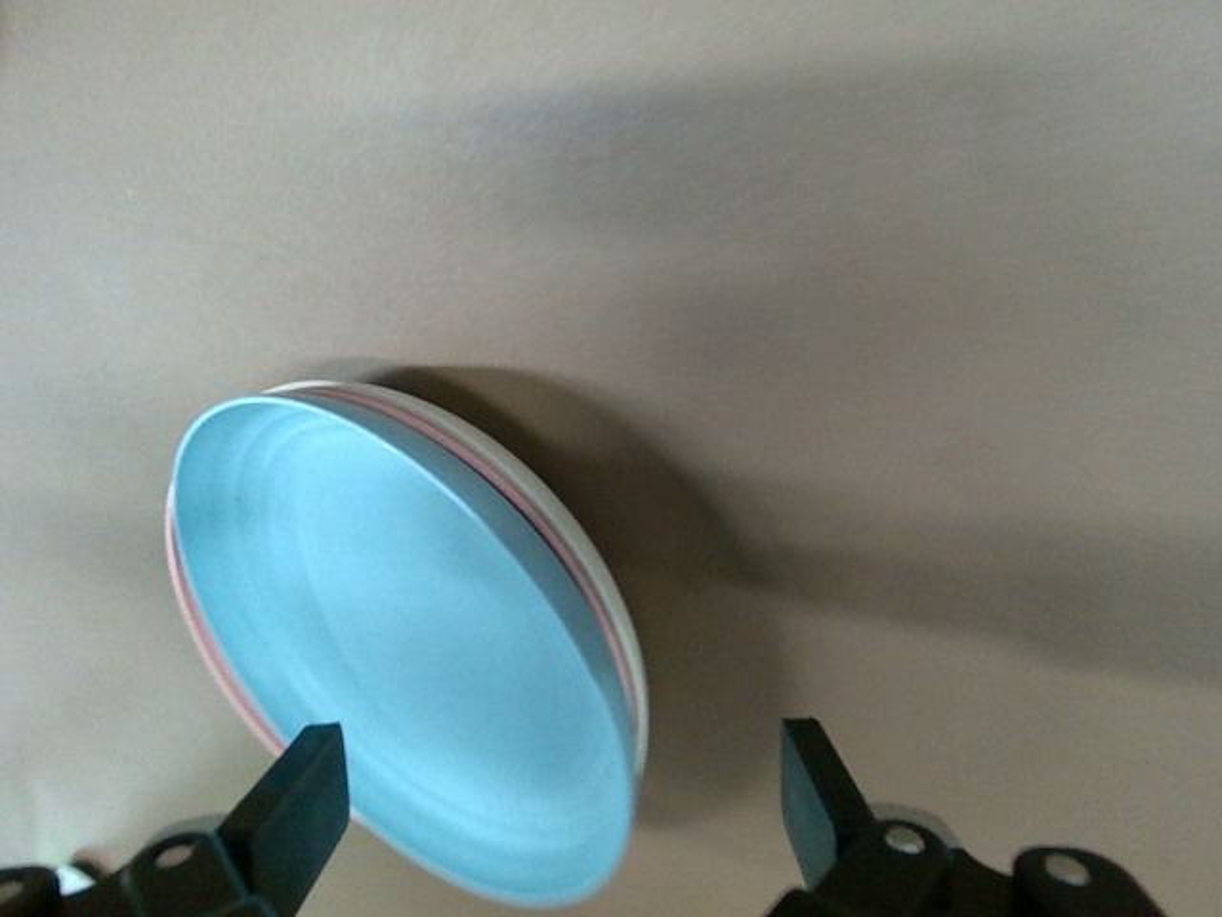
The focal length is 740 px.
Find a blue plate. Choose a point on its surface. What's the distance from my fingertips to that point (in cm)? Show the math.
Where the fingertips would meet: pixel (567, 730), depth ~ 16.4 cm
Blue plate: pixel (375, 593), depth ~ 27.4 cm
Forward = object depth - fingertip depth = 27.4 - 16.4 = 11.0 cm
Right of the fingertips ~ -7.9 cm
Down from the fingertips ~ -1.1 cm
Straight-line distance = sqrt(forward**2 + right**2 + down**2) = sqrt(11.0**2 + (-7.9)**2 + (-1.1)**2) = 13.6 cm
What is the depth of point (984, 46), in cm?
14.6
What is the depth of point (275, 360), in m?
0.283
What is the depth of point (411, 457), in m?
0.181
